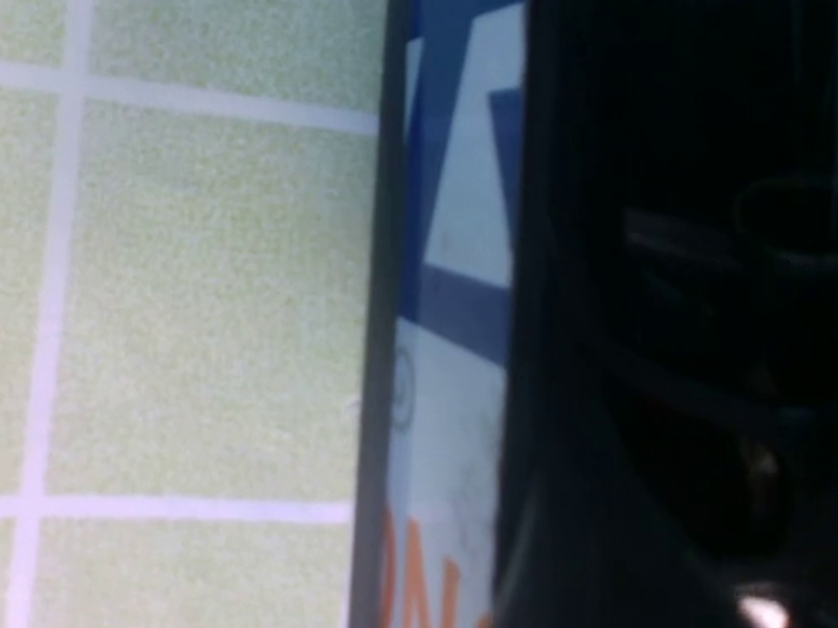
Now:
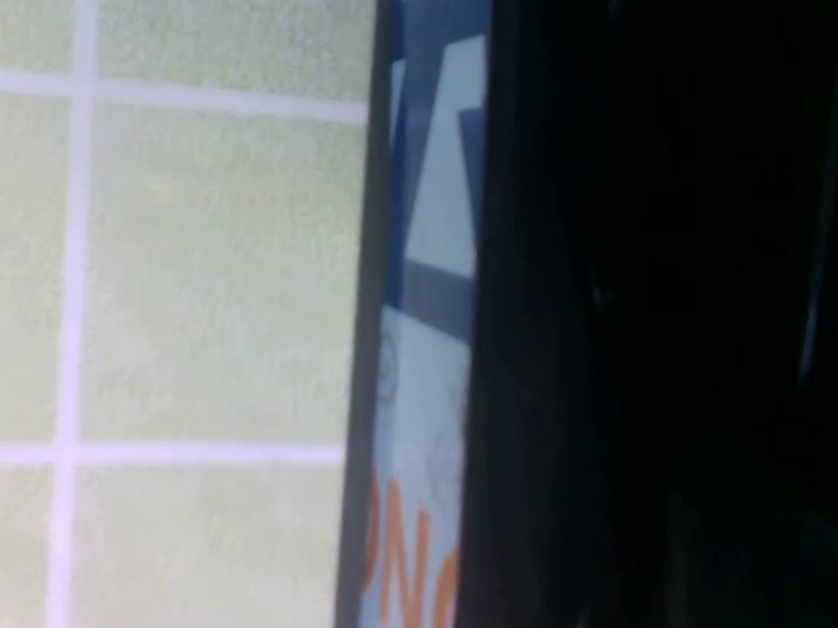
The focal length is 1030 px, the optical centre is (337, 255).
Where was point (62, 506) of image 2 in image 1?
[23, 563]
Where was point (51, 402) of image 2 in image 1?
[18, 442]
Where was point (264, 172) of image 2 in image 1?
[274, 188]
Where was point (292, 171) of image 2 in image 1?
[305, 188]
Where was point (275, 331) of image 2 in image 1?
[278, 369]
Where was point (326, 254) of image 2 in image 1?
[339, 284]
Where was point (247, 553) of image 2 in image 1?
[235, 626]
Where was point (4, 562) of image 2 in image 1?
out of view
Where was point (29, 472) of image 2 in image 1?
out of view
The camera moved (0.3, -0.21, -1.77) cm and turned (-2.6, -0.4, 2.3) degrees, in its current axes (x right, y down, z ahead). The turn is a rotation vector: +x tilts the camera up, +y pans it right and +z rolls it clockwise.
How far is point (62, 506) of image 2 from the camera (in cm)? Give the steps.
In image 1: (23, 563)
Lens distortion: small
Without the rotation = (23, 563) rotated by (2.6, 0.4, -2.3) degrees = (46, 524)
Parallax in y = 524 - 506 = 18 px
Pixels from centre = 524 - 255 = 269 px
Depth = (focal length × move down - pixels from centre × move ahead) / parallax = (1030 × (-0.21) - 269 × (-1.77)) / 18 = (-216.3 - (-476.13)) / 18 = 259.83 / 18 = 14.4 cm
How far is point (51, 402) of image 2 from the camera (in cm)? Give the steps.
In image 1: (18, 442)
Lens distortion: small
Without the rotation = (18, 442) rotated by (2.6, 0.4, -2.3) degrees = (35, 406)
Parallax in x = 35 - 51 = -16 px
Pixels from centre = 35 - 337 = -302 px
Depth = (focal length × move right - pixels from centre × move ahead) / parallax = (1030 × 0.3 - (-302) × (-1.77)) / (-16) = (309 - 534.54) / (-16) = -225.54 / (-16) = 14.1 cm
